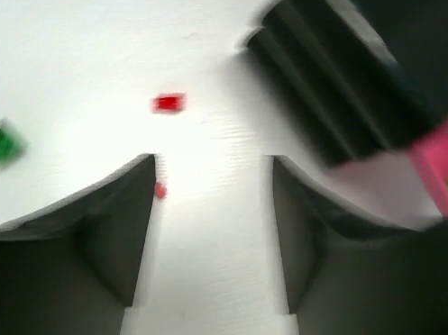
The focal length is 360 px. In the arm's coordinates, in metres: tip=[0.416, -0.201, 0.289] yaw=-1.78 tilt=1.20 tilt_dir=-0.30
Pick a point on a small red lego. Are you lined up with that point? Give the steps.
Small red lego: at (170, 103)
Where the gripper would land if lowered straight down: (164, 207)
Offset right in the picture: about 0.001 m
Offset up in the picture: about 0.122 m
Picture right, in the arm's axes = (cos(yaw), sin(yaw)) = (cos(-1.78), sin(-1.78)) = (-0.208, -0.978)
Picture up, in the arm's axes = (-sin(yaw), cos(yaw)) = (0.978, -0.208)
Move = offset right * picture right + offset up * picture up = 0.001 * (-0.208, -0.978) + 0.122 * (0.978, -0.208) = (0.119, -0.026) m
New position = tip + move = (0.416, -0.201) + (0.119, -0.026) = (0.535, -0.227) m
Distance to move = sqrt(0.119^2 + (-0.026)^2) = 0.122 m
Lined up (within 0.02 m)? 0.122 >= 0.02, so no
